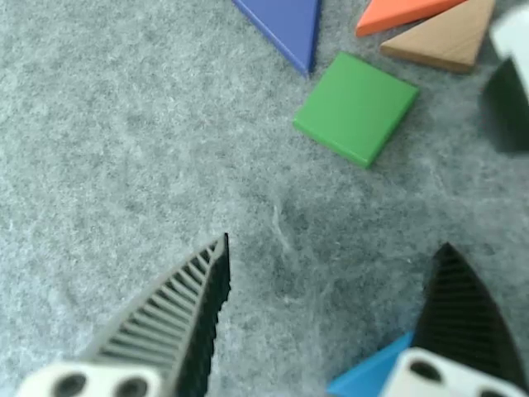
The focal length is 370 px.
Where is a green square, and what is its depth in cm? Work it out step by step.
Position in the image: (357, 103)
Opposite edges: (328, 146), (379, 70)
Span in the image = sqrt((379 - 328)**2 + (146 - 70)**2) = 92 px
Actual span ~ 3.5 cm
Depth = focal length * actual span / span in the image = 370 * 3.5 / 92 = 14.1 cm
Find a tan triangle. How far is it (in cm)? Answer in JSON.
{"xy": [445, 41], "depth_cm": 14.0}
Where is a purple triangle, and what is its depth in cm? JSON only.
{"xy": [287, 21], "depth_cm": 15.7}
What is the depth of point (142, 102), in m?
0.180
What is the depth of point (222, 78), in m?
0.171
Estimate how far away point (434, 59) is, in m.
0.142
